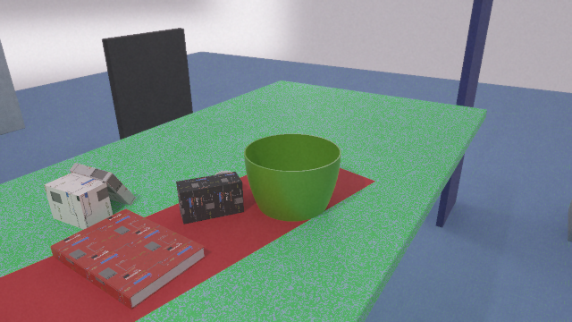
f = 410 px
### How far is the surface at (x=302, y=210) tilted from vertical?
17 deg

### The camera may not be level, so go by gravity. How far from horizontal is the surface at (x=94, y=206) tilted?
90 deg

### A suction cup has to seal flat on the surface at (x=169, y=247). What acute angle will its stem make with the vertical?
0 deg

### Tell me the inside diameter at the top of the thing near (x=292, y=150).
16.9 cm

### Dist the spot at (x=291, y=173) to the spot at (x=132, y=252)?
26.9 cm

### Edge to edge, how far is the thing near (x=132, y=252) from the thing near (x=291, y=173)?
13.6 cm

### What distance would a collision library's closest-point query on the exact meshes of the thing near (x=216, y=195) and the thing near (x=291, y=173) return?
1.2 cm

